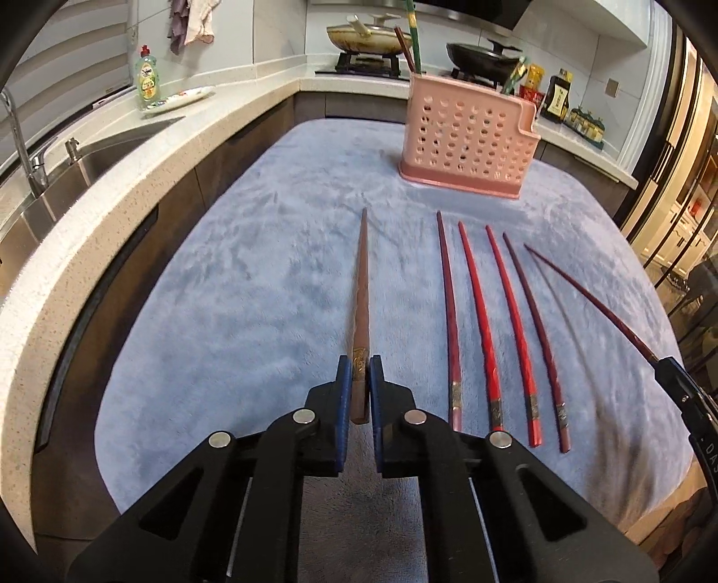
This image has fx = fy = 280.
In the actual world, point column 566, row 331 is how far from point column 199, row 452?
about 283 mm
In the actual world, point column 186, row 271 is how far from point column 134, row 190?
about 111 mm
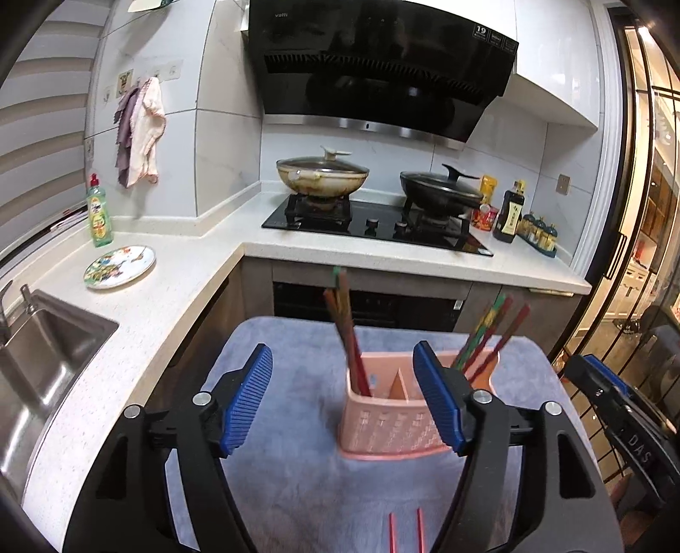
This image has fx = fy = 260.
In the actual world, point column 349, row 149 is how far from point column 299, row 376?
about 996 mm
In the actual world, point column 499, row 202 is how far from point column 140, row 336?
about 1506 mm
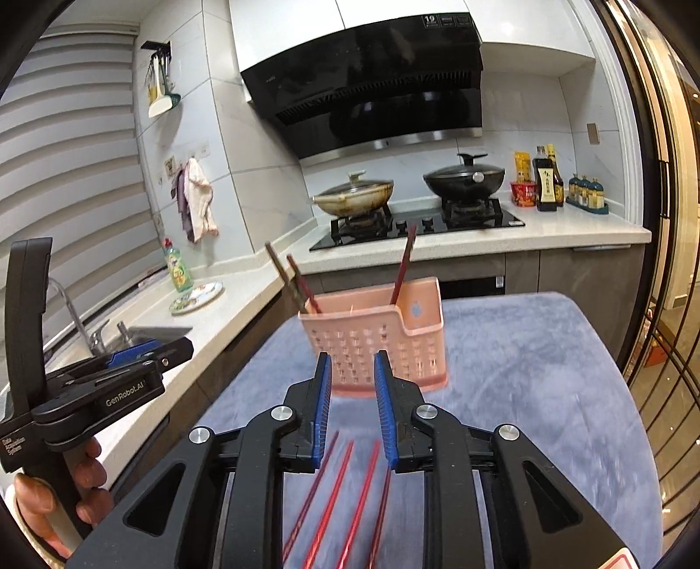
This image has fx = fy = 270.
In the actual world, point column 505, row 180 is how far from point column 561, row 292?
about 664 mm
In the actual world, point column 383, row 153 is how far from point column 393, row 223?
about 398 mm
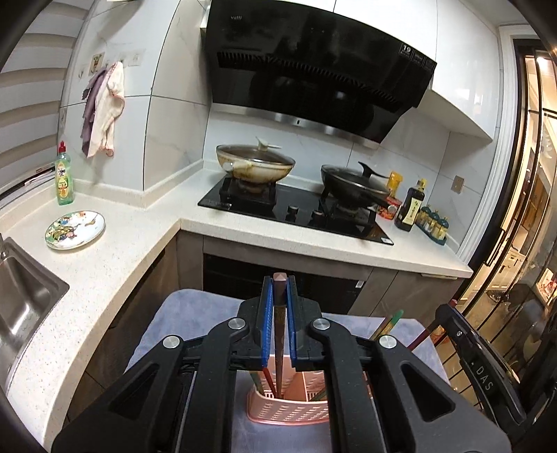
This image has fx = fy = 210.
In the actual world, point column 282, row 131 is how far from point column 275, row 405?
about 1105 mm
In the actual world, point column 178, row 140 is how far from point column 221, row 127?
about 353 mm
